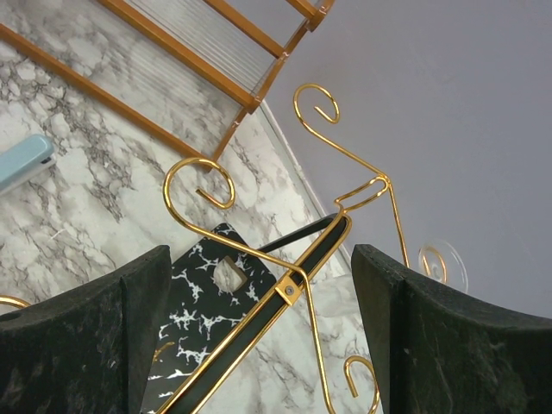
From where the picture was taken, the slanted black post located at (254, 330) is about 24.5 cm away.
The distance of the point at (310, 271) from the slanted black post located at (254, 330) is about 6.9 cm.
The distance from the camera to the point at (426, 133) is 49.3 cm.
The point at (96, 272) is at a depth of 45.3 cm.
